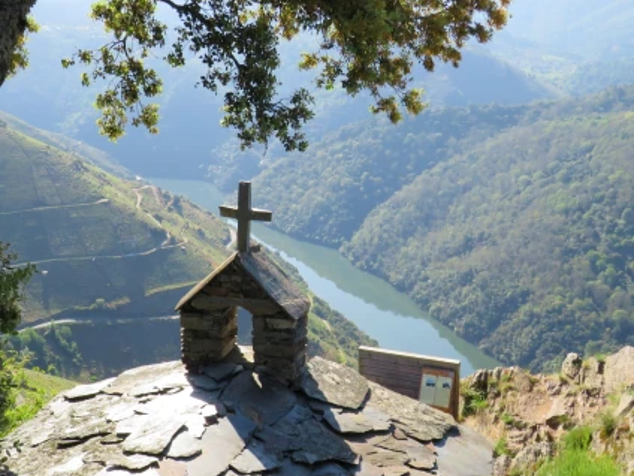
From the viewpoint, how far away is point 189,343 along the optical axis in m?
8.59

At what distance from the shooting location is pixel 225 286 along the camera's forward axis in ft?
27.1

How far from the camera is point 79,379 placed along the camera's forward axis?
73.0m

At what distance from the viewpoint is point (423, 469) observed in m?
7.58

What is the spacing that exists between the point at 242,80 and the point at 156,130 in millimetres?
2497

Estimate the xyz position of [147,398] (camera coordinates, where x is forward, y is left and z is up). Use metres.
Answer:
(8.02, 2.15, -2.03)

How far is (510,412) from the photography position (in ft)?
36.2

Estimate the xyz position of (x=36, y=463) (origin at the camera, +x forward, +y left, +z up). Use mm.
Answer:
(6708, 3008, -2411)

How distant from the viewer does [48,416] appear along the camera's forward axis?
7796mm

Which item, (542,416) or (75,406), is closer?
(75,406)

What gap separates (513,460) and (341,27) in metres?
5.68

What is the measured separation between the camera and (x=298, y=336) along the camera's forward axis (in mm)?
8447

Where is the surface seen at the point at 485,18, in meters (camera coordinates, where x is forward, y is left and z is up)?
(8.65, -2.13, 2.79)

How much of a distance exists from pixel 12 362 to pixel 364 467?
4861 millimetres

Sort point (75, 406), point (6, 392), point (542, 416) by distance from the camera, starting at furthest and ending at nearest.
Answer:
point (542, 416) → point (75, 406) → point (6, 392)

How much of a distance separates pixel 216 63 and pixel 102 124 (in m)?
2.70

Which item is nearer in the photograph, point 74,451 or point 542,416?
point 74,451

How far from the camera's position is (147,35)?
8.97m

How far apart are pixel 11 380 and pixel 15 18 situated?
344cm

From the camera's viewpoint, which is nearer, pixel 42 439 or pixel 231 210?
pixel 42 439

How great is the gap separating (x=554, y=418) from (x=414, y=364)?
2498 mm

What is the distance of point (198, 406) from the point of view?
7756 mm

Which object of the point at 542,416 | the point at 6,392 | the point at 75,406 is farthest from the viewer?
the point at 542,416
